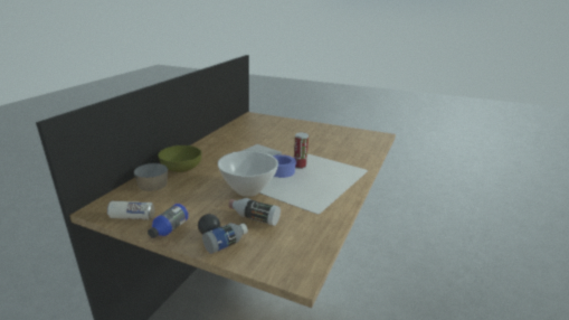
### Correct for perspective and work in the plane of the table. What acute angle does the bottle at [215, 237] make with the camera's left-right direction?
41 deg

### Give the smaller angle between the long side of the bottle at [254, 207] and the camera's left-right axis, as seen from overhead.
23 deg

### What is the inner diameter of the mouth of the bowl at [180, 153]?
160 mm

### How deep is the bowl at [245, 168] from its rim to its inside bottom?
104 mm

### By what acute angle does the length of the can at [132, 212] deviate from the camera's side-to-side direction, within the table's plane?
0 deg

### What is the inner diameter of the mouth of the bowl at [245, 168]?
195 mm

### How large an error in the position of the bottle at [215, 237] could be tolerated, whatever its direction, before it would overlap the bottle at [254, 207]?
66 mm

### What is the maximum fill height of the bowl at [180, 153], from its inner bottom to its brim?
64 mm

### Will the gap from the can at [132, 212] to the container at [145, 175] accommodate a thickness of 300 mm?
no

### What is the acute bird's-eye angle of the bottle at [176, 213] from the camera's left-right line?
66 deg

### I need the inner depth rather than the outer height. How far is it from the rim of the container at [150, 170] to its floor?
53 mm

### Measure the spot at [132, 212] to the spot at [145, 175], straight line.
294 mm

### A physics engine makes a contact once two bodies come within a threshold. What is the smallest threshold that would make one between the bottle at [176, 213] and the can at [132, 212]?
45 mm

